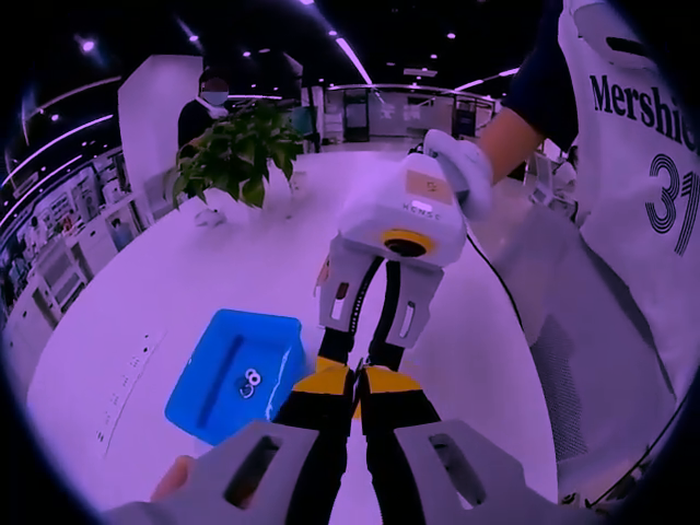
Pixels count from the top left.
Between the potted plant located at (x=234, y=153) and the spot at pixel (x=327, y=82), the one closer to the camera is the potted plant located at (x=234, y=153).
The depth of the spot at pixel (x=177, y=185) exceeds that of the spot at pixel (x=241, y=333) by 4.9 inches.
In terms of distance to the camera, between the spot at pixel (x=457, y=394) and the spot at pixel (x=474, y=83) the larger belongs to the spot at pixel (x=474, y=83).
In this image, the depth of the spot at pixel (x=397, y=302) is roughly 6.2 inches.
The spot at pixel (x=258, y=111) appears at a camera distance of 18.2 inches.
